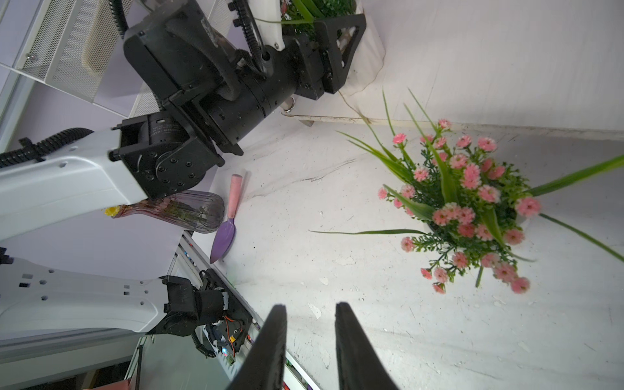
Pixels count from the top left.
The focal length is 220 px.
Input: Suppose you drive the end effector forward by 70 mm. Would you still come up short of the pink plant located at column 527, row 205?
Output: no
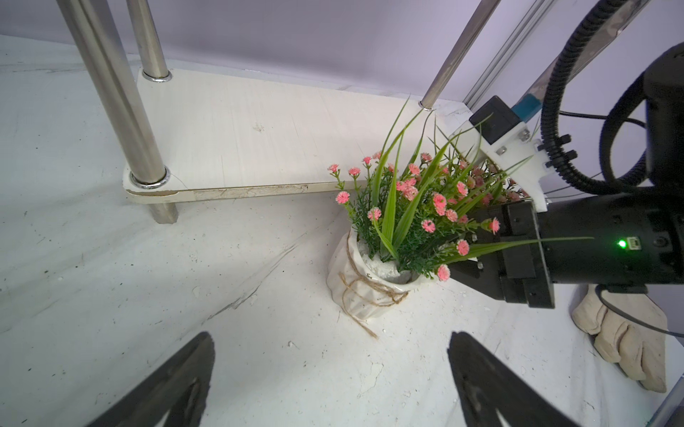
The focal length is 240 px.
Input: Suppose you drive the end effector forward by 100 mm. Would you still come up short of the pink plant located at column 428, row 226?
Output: no
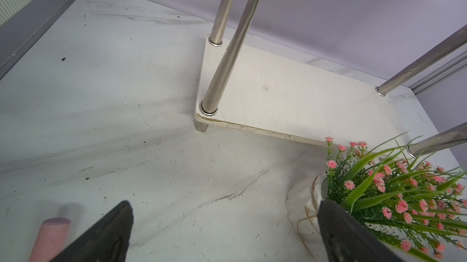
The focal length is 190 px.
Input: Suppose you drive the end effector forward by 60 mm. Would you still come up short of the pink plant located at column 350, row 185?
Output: yes
